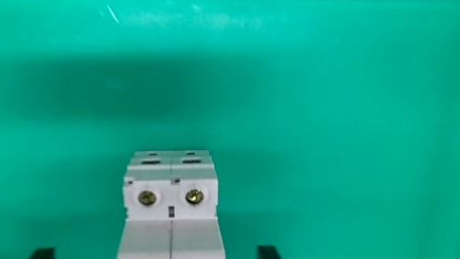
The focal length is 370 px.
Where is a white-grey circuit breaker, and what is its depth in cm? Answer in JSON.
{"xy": [171, 258], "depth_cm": 12.2}
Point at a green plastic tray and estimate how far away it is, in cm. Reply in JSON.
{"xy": [329, 83], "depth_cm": 16.9}
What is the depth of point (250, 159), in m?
0.178
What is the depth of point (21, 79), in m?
0.168
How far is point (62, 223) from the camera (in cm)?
18.6
